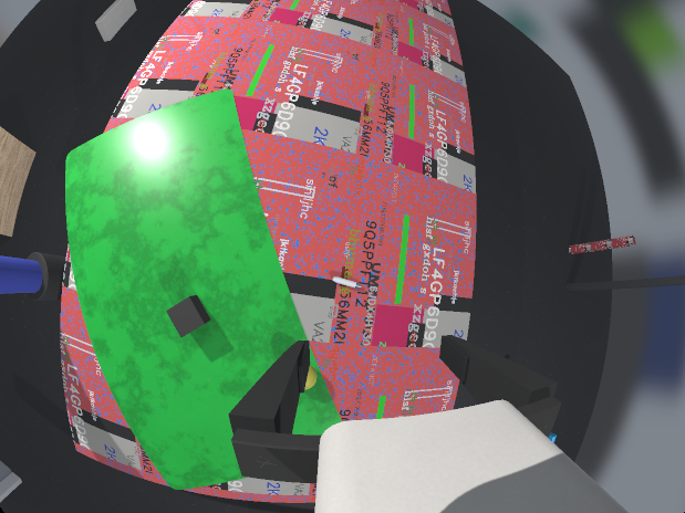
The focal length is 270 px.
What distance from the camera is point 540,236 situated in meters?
1.84

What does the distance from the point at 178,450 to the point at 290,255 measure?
40.8 centimetres

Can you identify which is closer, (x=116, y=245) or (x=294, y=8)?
(x=116, y=245)

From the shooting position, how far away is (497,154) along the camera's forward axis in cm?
177.9

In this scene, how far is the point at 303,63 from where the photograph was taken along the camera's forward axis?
0.45m

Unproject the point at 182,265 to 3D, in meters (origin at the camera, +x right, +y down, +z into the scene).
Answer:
(-0.246, 0.015, 0.358)

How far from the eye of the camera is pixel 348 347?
41.9 centimetres

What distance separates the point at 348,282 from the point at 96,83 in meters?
2.17

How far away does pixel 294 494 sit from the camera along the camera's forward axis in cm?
36.0

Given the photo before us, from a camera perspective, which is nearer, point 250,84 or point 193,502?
point 250,84

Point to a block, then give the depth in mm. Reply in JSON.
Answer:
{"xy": [188, 315], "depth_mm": 317}

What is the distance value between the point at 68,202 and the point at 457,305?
0.78 metres

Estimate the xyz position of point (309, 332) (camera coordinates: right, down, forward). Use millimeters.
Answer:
(-52, 119, 405)

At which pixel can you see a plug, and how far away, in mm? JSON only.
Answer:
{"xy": [346, 282], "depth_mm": 419}

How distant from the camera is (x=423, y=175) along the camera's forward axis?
49.3 cm

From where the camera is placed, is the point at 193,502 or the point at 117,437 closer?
the point at 117,437

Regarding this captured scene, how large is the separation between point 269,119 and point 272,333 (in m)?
0.36

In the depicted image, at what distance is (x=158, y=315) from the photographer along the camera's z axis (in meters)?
0.34

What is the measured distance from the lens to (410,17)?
22.17 inches
